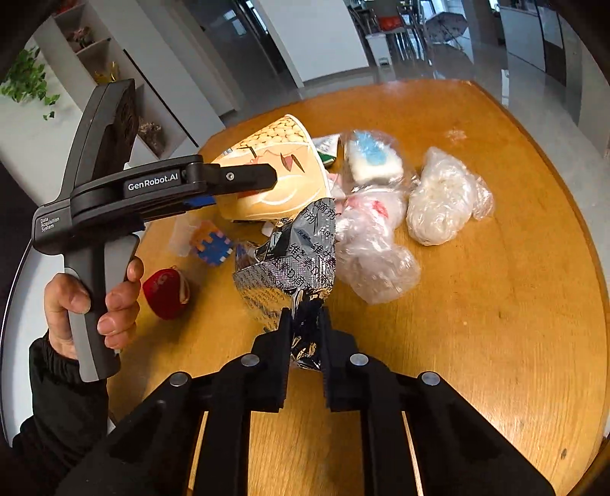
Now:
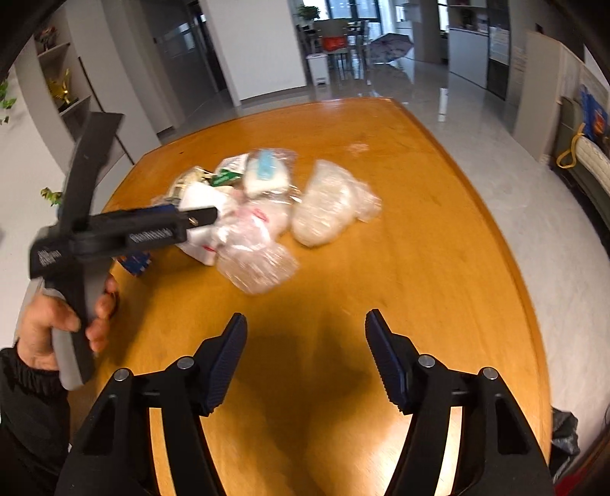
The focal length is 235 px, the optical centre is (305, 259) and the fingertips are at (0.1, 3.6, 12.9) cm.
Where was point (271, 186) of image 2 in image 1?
[384, 173]
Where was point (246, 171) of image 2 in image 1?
[351, 154]
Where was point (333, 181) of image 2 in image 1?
[452, 174]
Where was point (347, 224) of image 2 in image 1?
[463, 222]
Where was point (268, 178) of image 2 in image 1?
[379, 164]
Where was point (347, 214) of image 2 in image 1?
[466, 211]
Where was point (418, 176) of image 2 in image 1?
[518, 171]
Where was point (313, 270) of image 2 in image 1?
[431, 273]
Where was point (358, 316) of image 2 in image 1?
[479, 330]
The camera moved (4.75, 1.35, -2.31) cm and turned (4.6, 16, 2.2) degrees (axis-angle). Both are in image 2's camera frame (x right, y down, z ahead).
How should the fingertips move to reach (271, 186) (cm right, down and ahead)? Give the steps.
In image 1: (384, 173)
Lens distortion: too large to triangulate
Depth ≈ 23.8 cm
Right of the camera ≈ -3.6 cm
Down from the camera ≈ -7.7 cm
Offset = (right, down, depth) - fingertips = (-3.6, -7.7, 23.8) - (0.1, 3.6, 12.9) = (-3.7, -11.3, 10.9) cm
Would the fingertips close on that exact spot? no
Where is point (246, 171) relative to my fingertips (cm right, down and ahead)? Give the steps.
In image 1: (351, 154)
Lens distortion: too large to triangulate
Depth ≈ 26.7 cm
Right of the camera ≈ -7.2 cm
Down from the camera ≈ -10.7 cm
Offset = (right, down, depth) - fingertips = (-7.2, -10.7, 26.7) - (0.1, 3.6, 12.9) = (-7.3, -14.3, 13.8) cm
Would the fingertips close on that exact spot? no
